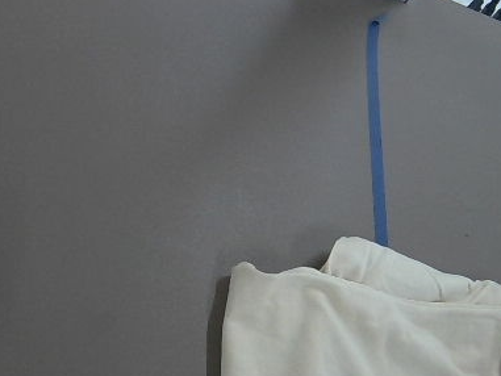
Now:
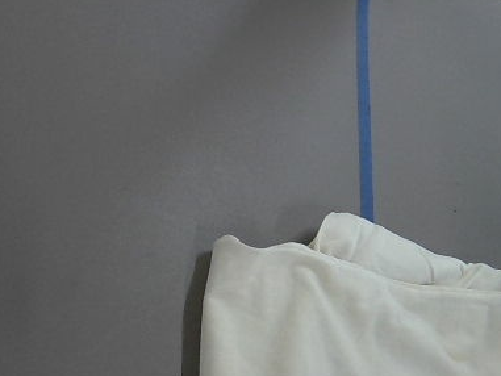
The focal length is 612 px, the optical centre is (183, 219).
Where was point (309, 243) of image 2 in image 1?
[321, 267]
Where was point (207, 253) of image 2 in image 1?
[225, 278]
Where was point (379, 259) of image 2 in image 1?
[389, 280]
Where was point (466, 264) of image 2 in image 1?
[473, 282]
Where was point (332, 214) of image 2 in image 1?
[342, 239]
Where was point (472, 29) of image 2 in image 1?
[477, 58]
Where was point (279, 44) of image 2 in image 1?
[290, 82]
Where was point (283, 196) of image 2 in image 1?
[297, 224]
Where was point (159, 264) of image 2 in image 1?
[183, 290]
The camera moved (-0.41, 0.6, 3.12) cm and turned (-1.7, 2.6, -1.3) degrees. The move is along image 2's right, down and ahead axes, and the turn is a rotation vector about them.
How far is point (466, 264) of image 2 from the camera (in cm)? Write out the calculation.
Match in image 1: (473, 282)
Lens distortion: small
Without the rotation = (473, 282) rotated by (1.7, -2.6, 1.3) degrees = (438, 269)
Disparity in x = 438 - 466 = -28 px
Pixels from centre = 438 - 183 = 255 px
Depth = (focal length × move right - pixels from centre × move ahead) / disparity = (612 × (-0.41) - 255 × 3.12) / (-28) = (-250.92 - 795.6) / (-28) = -1046.52 / (-28) = 37.4 cm
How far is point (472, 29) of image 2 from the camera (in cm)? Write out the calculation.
Match in image 1: (477, 58)
Lens distortion: small
Without the rotation = (477, 58) rotated by (1.7, -2.6, 1.3) degrees = (449, 48)
Disparity in x = 449 - 472 = -23 px
Pixels from centre = 449 - 183 = 266 px
Depth = (focal length × move right - pixels from centre × move ahead) / disparity = (612 × (-0.41) - 266 × 3.12) / (-23) = (-250.92 - 829.92) / (-23) = -1080.84 / (-23) = 47.0 cm
